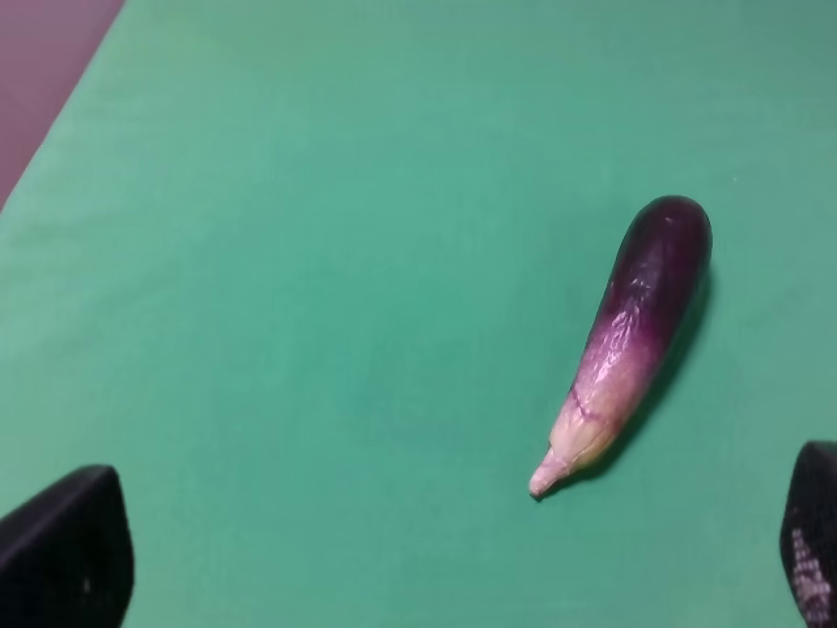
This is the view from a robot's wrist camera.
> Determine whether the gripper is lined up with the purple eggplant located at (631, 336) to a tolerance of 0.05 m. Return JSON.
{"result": false}
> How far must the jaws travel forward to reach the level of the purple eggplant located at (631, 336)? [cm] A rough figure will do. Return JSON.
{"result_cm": 22}
